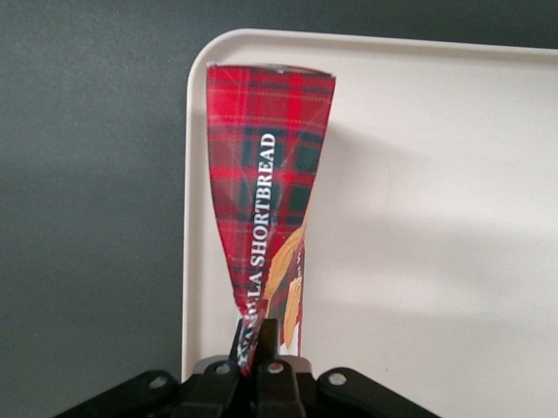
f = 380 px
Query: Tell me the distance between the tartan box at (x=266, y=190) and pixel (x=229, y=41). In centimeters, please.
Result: 14 centimeters
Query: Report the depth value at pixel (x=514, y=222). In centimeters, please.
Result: 23 centimeters
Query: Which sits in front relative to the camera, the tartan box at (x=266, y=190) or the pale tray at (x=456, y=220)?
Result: the tartan box
